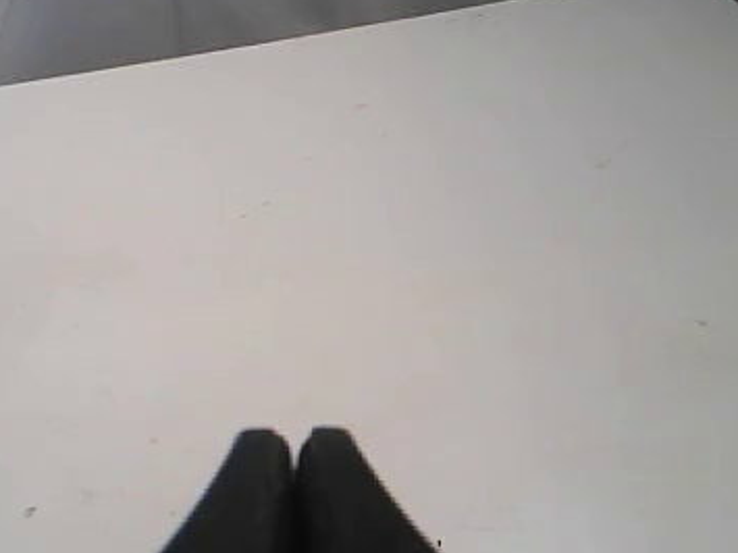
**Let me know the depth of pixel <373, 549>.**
3.4in from the camera.

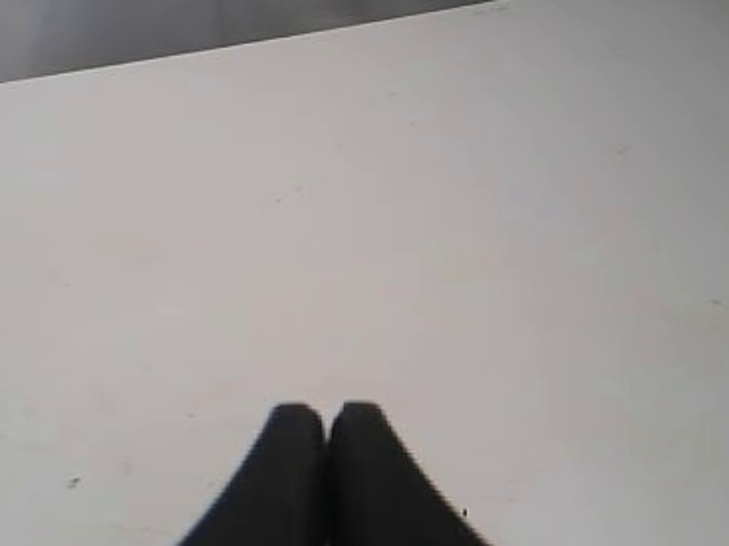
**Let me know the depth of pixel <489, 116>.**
21.8in from the camera.

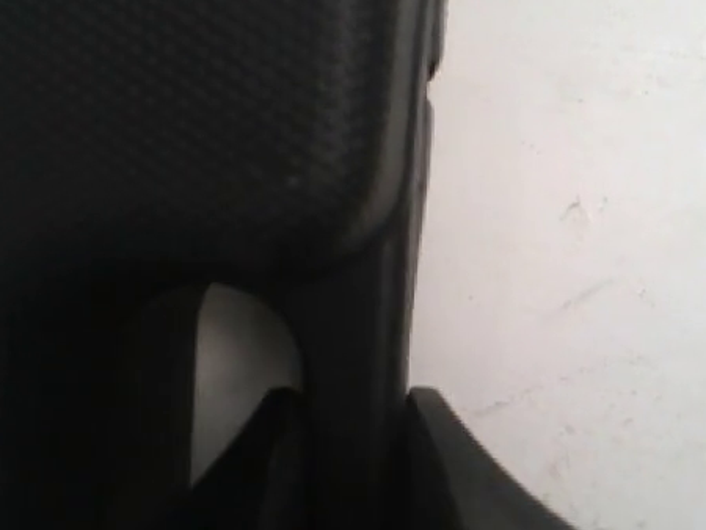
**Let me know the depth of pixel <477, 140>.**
5.3in from the camera.

